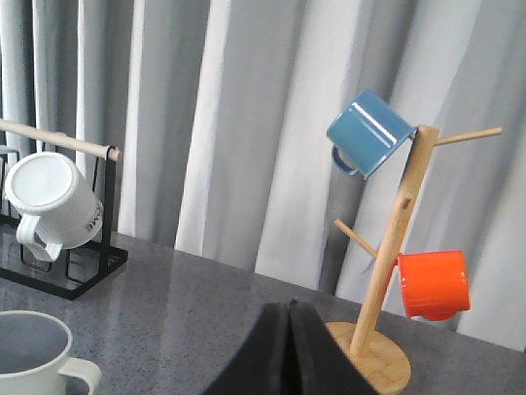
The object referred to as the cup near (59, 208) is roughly 116 millimetres long.
